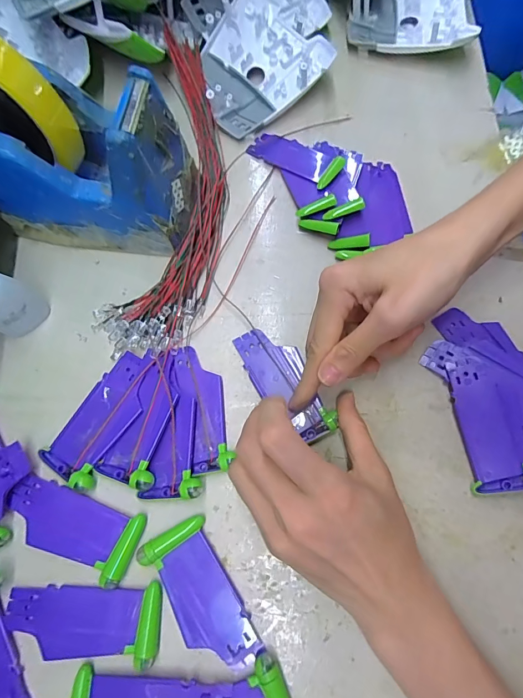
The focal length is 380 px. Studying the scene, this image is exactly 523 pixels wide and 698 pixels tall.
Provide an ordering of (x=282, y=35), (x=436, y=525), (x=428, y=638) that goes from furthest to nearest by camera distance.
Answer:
(x=282, y=35) → (x=436, y=525) → (x=428, y=638)

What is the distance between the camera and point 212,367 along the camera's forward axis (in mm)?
271

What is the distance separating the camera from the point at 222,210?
12.46 inches

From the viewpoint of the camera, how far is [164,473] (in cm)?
24.5

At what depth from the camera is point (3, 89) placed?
0.23 meters

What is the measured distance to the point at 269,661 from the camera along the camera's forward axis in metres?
0.20

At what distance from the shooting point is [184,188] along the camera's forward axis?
28.8 cm

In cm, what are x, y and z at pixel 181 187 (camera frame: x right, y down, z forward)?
(-5.5, -11.2, 28.3)

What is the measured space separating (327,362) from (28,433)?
0.20 m

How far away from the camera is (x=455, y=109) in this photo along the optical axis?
0.33m

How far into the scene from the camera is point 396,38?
13.91 inches

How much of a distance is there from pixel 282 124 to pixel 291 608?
1.204ft

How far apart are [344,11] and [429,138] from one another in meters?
0.15

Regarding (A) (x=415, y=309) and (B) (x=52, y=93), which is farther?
(B) (x=52, y=93)

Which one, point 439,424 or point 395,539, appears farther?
point 439,424

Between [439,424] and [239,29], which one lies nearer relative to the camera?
[439,424]

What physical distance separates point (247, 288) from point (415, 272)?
5.02 inches

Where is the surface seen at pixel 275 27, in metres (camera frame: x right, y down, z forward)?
(0.014, -0.265, 0.339)

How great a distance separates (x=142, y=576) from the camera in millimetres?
227

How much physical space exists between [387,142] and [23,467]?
366 millimetres

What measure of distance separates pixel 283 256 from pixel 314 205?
44 mm

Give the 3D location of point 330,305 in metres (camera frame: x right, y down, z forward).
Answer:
(0.043, -0.025, 0.228)

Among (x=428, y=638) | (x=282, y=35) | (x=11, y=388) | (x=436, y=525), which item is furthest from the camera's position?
(x=282, y=35)
